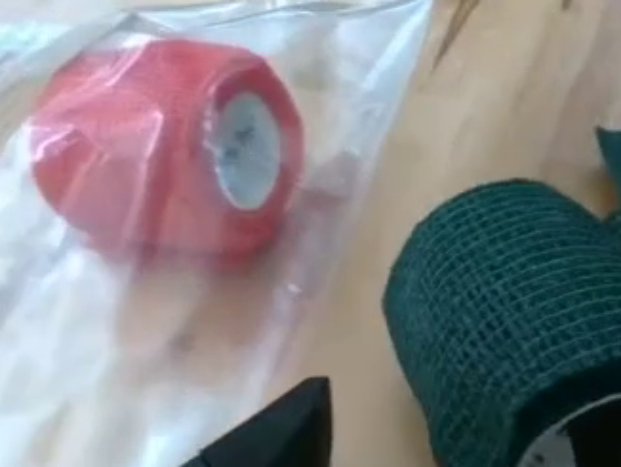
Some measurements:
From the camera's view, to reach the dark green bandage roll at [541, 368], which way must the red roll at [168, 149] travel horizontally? Right
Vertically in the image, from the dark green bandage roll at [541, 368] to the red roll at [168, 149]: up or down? Up
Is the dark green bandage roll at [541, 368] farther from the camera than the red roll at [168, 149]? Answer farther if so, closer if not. Closer
